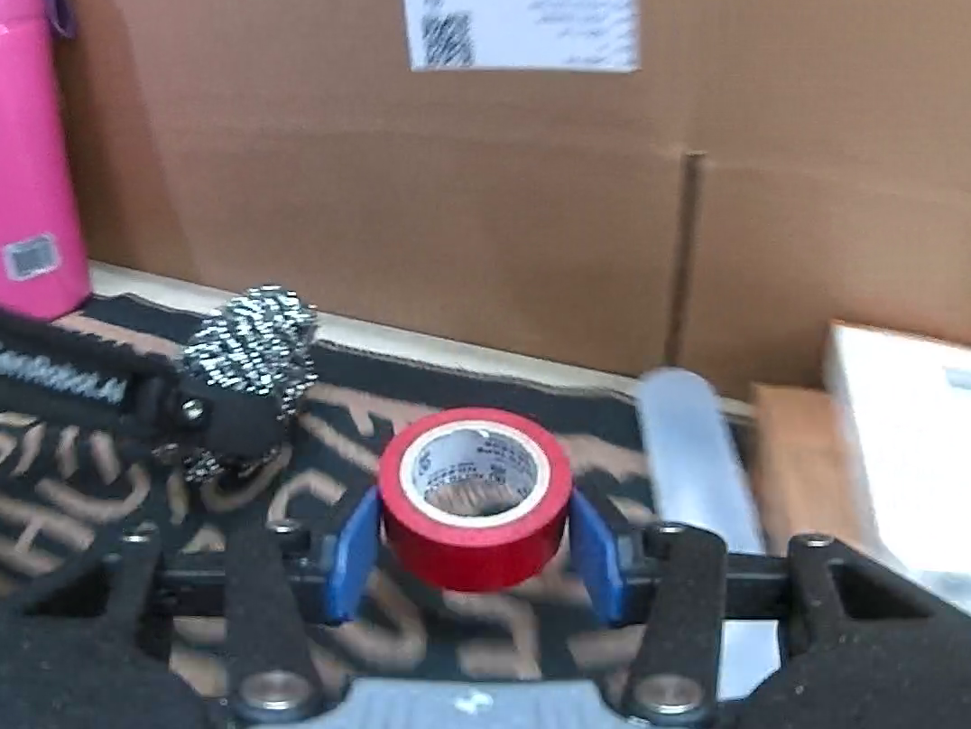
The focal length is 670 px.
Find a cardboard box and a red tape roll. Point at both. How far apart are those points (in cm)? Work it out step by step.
Cardboard box: pixel (908, 96), depth ≈ 16.9 cm
Red tape roll: pixel (496, 451), depth ≈ 13.4 cm
Gap in the image plane ≈ 16.5 cm
Depth gap = 16.9 − 13.4 = 3.5 cm
Total distance = √(gap in the image plane² + depth gap²) = √(16.5² + 3.5²) = 16.9 cm
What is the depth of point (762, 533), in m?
0.178
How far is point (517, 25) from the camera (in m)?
0.209
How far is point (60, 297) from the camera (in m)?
0.305
